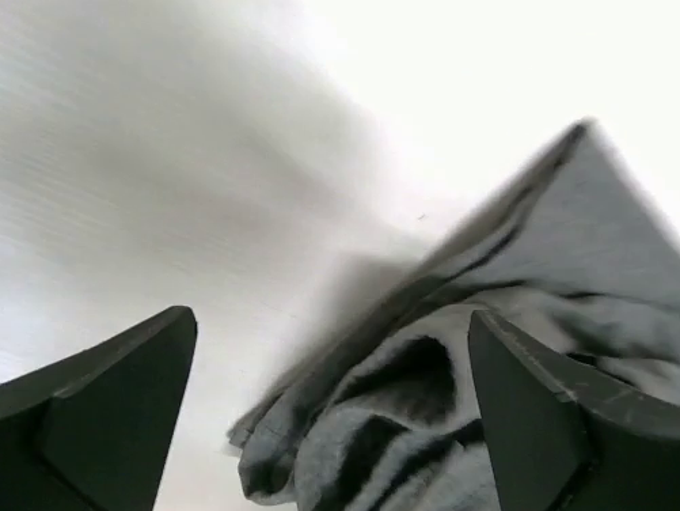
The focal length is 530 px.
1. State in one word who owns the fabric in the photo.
Unknown
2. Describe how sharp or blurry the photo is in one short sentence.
The photo is somewhat blurry, especially toward the right edge.
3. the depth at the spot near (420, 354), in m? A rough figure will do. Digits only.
0.23
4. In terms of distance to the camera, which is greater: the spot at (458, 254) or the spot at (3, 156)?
spot at (458, 254)
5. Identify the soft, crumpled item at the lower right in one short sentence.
It is a piece of grey cloth.
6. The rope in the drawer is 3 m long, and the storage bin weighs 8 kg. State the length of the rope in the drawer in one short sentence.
The rope in the drawer is 3 m long.
